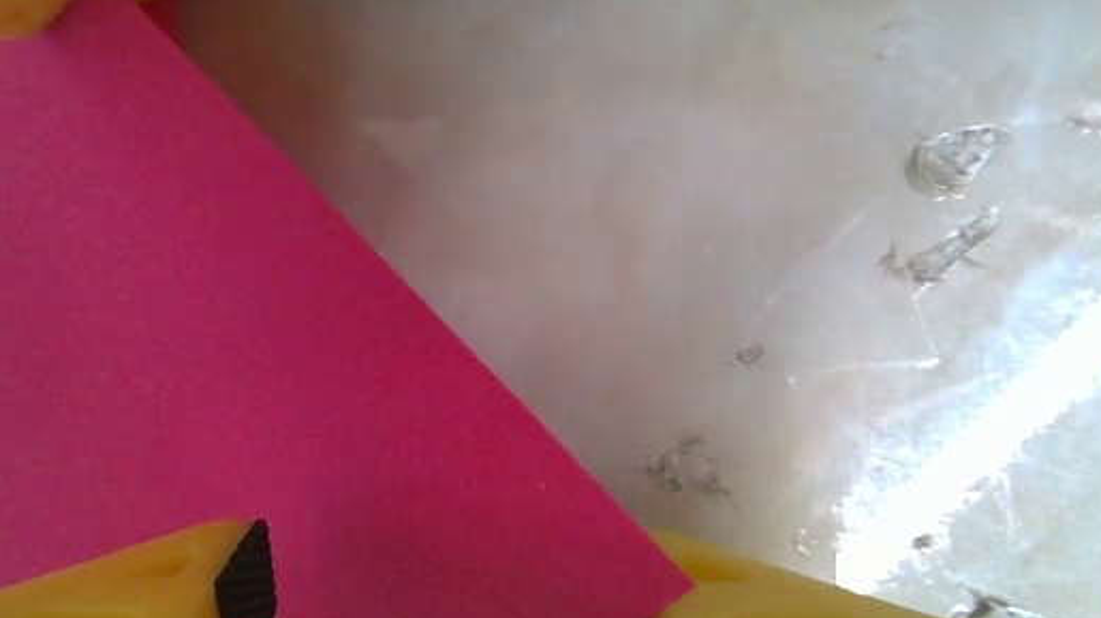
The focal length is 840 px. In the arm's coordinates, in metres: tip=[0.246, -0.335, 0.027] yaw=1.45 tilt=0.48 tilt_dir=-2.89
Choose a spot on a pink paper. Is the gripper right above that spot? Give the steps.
Pink paper: at (69, 326)
Going straight down, the gripper lands at: (439, 558)
Offset right in the image ≈ -0.051 m
Offset up in the image ≈ 0.025 m
Image right, in the arm's axes = (cos(yaw), sin(yaw)) = (cos(1.45), sin(1.45)) = (0.121, 0.993)
Image up, in the arm's axes = (-sin(yaw), cos(yaw)) = (-0.993, 0.121)
Move = offset right · image right + offset up · image up = -0.051 · (0.121, 0.993) + 0.025 · (-0.993, 0.121) = (-0.031, -0.048) m
Target = tip + move = (0.246, -0.335) + (-0.031, -0.048) = (0.215, -0.383) m
Distance to move = √((-0.031)² + (-0.048)²) = 0.057 m
Lined up (within 0.02 m)? 0.057 ≥ 0.02, so no
